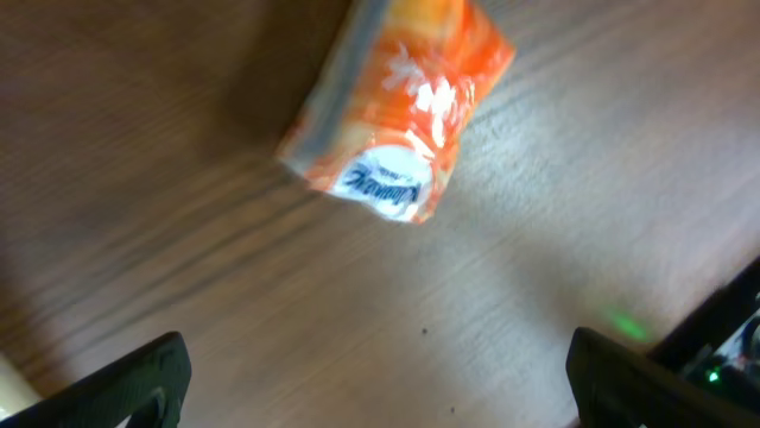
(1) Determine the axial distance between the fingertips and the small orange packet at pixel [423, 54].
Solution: 5.1 centimetres
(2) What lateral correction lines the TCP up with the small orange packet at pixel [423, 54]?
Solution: right 1.3 centimetres
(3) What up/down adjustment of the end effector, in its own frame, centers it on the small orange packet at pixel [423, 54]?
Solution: up 6.5 centimetres
